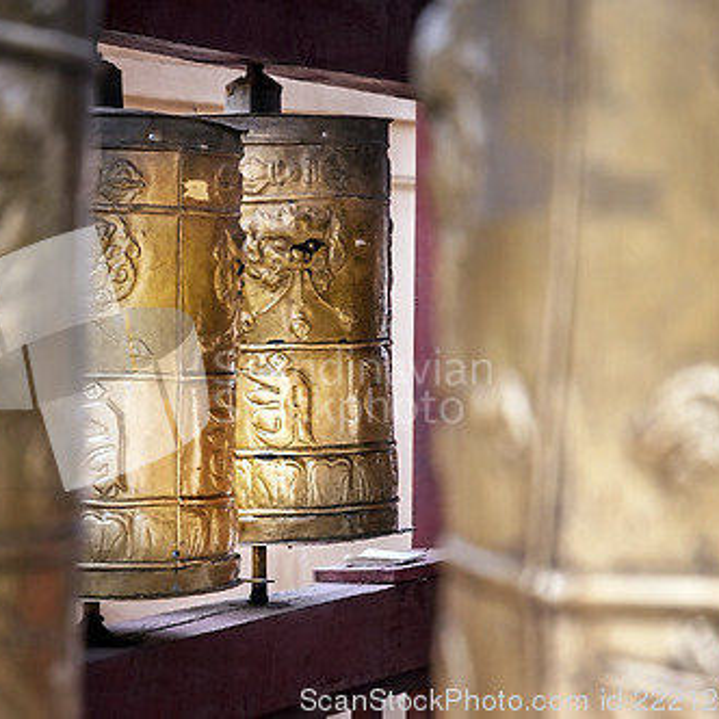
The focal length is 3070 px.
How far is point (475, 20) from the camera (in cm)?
182.1
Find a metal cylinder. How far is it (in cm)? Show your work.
Pixel: (163, 397)
Edges: (159, 596), (167, 115)
Size in pixels = sqrt((167 - 159)^2 + (596 - 115)^2) = 481 px
True size: about 50.0 cm
Distance = focal length * true size / size in pixels = 3070 * 50.0 / 481 = 319.1 cm
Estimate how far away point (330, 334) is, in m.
3.607
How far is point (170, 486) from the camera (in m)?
3.199
